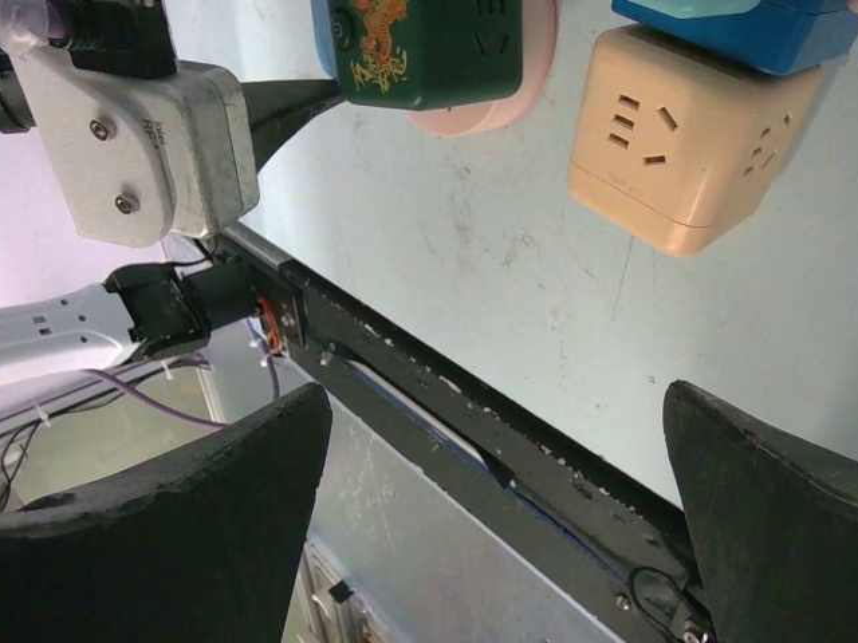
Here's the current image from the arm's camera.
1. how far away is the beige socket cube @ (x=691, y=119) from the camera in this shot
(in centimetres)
16.5 cm, roughly.
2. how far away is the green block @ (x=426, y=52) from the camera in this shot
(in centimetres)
20.1 cm, roughly.
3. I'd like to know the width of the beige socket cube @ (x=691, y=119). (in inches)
It measures about 2.7 in.
